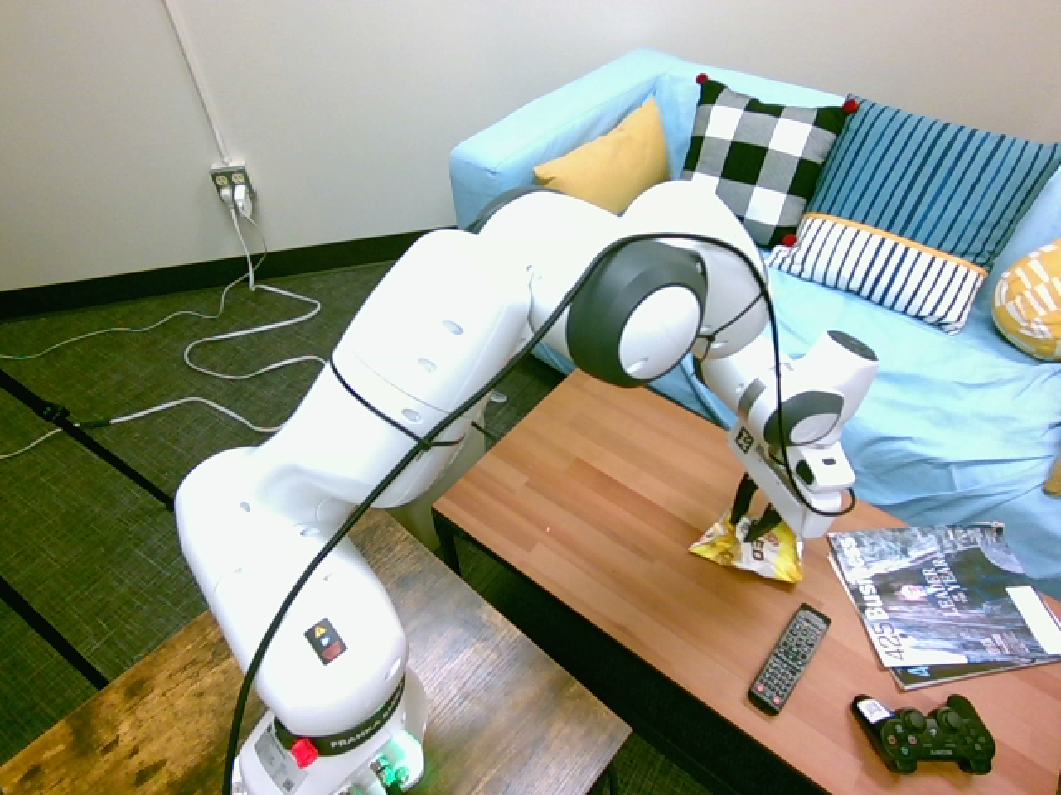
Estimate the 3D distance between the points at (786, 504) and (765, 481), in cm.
5.0
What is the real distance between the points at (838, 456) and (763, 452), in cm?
10.7
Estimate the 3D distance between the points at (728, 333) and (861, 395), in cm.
31.8
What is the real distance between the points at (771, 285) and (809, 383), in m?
0.21
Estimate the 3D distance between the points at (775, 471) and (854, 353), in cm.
21.1
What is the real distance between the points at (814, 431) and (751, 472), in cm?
19.6
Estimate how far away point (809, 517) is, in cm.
82.7
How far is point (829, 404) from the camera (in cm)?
74.1
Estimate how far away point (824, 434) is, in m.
0.77
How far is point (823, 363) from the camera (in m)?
0.75
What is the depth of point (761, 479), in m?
0.92
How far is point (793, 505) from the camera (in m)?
0.86
